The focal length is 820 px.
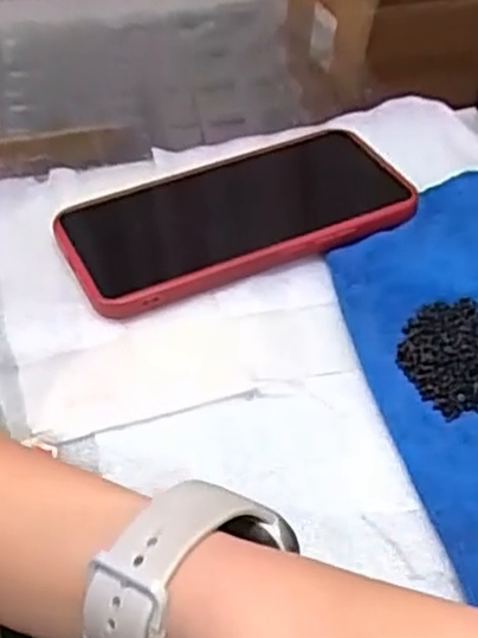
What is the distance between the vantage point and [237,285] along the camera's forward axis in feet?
1.228

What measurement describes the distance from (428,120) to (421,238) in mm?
109

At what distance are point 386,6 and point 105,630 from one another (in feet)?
4.664

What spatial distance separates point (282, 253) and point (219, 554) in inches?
8.21

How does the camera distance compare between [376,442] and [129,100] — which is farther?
[129,100]

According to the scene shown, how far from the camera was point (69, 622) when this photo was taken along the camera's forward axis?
217 mm

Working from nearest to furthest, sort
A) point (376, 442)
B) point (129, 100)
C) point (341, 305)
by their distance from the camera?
1. point (376, 442)
2. point (341, 305)
3. point (129, 100)

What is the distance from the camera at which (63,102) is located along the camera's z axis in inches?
57.82

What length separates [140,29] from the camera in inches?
60.00

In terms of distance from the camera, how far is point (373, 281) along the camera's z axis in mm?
373

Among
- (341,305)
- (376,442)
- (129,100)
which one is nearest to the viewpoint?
(376,442)

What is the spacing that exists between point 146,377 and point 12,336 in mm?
68

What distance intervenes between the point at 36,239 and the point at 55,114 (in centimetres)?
112.4

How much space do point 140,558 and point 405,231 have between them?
249mm

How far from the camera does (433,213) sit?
0.410m

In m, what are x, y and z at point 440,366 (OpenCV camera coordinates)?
(0.082, 0.020, 0.332)

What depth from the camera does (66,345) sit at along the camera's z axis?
358mm

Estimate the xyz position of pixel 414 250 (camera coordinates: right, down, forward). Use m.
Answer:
(0.081, -0.031, 0.386)

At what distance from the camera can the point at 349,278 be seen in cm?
37.4

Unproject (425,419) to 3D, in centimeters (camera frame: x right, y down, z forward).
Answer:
(7.3, 4.0, 31.8)

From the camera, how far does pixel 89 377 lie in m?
0.340
